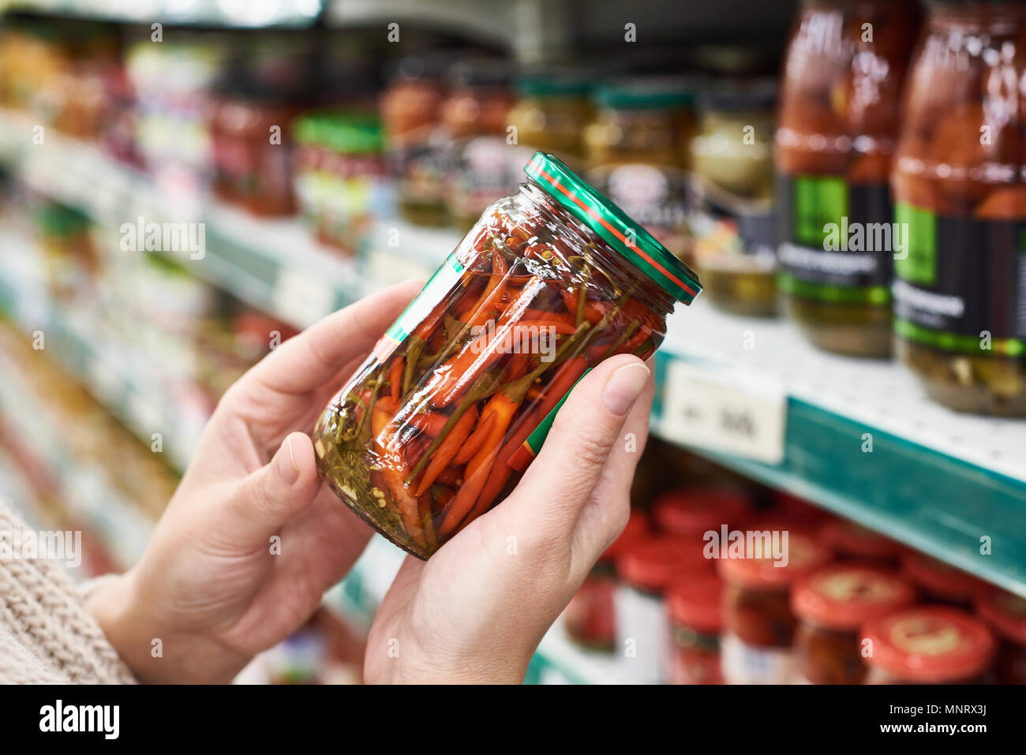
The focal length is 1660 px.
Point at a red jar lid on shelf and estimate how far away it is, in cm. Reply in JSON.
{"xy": [930, 644], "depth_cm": 75.5}
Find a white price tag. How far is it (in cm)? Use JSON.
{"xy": [724, 412], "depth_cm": 76.9}
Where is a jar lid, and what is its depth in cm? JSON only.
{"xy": [614, 226], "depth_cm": 61.8}
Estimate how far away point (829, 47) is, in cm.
78.1
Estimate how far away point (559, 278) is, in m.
0.624
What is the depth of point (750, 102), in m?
0.854
